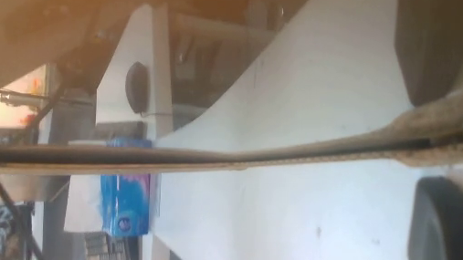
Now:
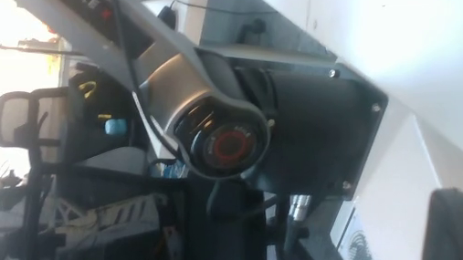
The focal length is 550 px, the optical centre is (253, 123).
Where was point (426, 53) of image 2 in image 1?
out of view
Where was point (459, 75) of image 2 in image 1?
out of view
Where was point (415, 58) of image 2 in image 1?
out of view
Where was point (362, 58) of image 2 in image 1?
out of view
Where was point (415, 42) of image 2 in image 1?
out of view
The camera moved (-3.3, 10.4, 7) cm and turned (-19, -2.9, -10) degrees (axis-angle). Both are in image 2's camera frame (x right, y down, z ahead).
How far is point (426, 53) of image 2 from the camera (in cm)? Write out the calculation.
In image 1: out of view, so can't triangulate
Estimated depth ≈ 36.2 cm
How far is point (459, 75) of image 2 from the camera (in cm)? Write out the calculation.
In image 1: out of view, so can't triangulate
Estimated depth ≈ 33.6 cm
